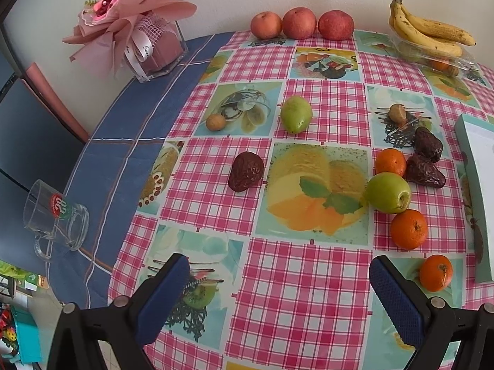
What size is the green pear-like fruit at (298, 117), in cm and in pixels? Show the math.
Real size ≈ 4.0 cm
Edge pixels: (283, 102), (307, 126)
Apparent size = √((307 - 283)² + (126 - 102)²) = 34 px
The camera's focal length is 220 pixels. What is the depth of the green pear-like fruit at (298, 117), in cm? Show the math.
Depth = focal length · real size / apparent size = 220 · 4.0 / 34 = 25.9 cm
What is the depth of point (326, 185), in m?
0.228
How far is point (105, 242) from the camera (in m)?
0.232
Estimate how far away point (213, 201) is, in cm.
23.7
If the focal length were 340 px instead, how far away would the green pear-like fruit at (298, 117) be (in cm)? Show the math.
Depth = focal length · real size / apparent size = 340 · 4.0 / 34 = 40.0 cm
